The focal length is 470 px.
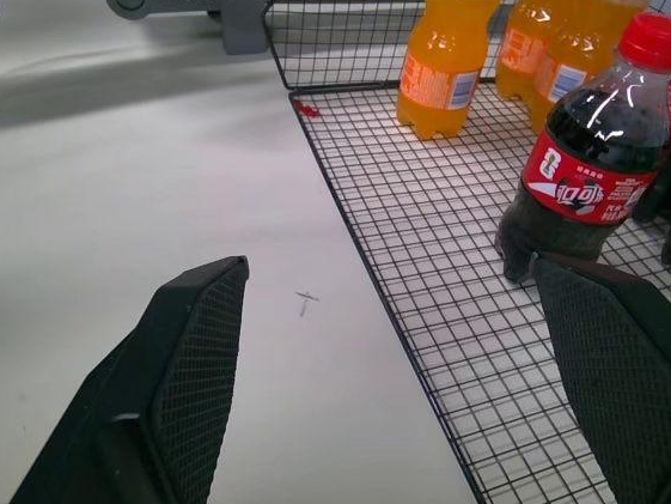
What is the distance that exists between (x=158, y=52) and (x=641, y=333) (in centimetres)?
49.3

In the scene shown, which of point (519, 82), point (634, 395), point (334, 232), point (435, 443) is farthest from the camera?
point (519, 82)

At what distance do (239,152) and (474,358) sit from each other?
227 millimetres

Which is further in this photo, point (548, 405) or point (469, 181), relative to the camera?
point (469, 181)

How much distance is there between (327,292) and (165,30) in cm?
37.2

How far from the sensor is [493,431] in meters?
0.231

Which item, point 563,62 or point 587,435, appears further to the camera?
point 563,62

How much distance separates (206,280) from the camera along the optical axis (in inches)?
3.23

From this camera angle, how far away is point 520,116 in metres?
0.440

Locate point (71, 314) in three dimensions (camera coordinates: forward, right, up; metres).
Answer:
(0.253, -0.141, -0.033)

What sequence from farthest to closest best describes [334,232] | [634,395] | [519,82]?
1. [519,82]
2. [334,232]
3. [634,395]

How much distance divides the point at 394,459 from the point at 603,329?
0.166m

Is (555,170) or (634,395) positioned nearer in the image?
(634,395)

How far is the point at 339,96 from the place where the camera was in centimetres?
43.9

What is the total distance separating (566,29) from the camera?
1.215ft

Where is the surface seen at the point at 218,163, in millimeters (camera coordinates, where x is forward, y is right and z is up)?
(352, -87, 66)

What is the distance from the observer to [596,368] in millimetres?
77

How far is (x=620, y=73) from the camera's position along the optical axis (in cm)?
21.6

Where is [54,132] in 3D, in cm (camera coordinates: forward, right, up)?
(35.8, -21.3, 9.1)

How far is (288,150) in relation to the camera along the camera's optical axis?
371mm

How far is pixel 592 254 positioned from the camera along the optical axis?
0.912 feet

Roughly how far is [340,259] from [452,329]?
8.1cm

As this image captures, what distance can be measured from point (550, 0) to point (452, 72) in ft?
0.386
